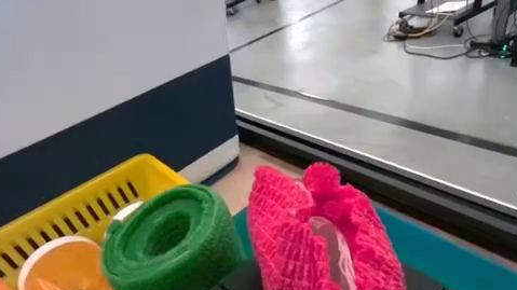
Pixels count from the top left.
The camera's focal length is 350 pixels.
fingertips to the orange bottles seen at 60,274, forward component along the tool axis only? About 6.5 cm.
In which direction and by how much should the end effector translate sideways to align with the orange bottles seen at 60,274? I'd say 13.2 cm left.
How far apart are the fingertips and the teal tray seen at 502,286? Around 6.9 cm to the teal tray seen at 502,286.
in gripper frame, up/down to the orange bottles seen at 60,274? Jog 5.0 cm down.
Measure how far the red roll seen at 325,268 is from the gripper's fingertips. That's about 4.2 cm.
